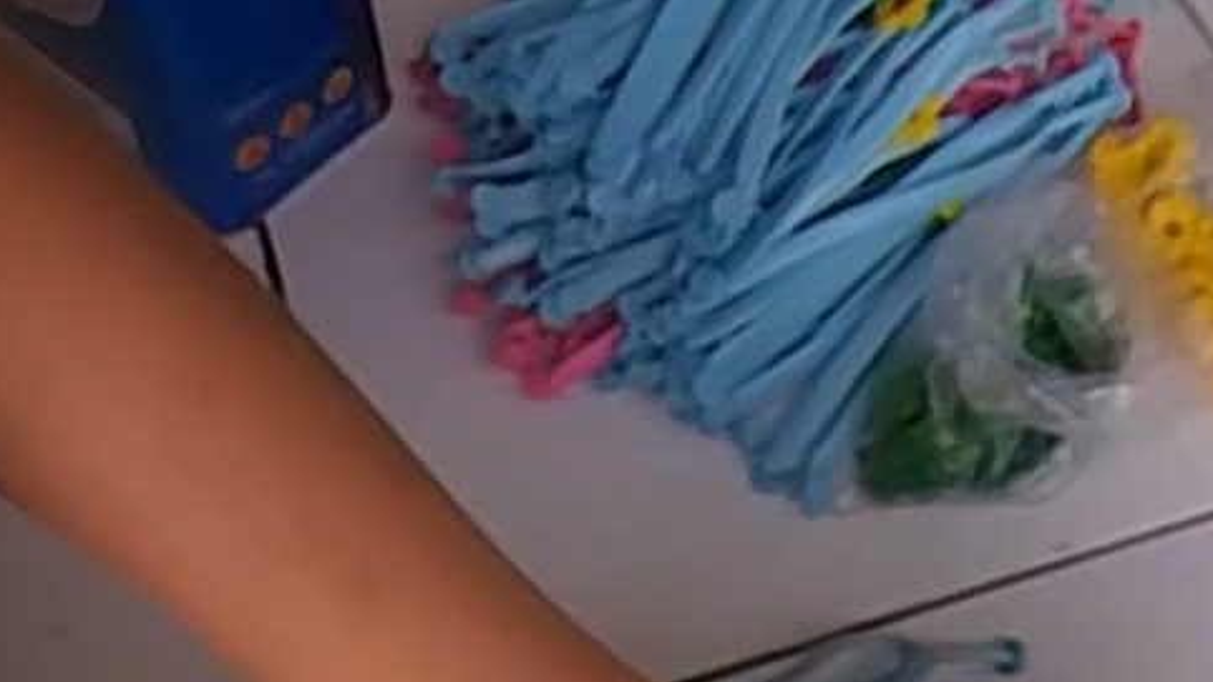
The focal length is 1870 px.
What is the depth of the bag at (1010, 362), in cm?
66.6
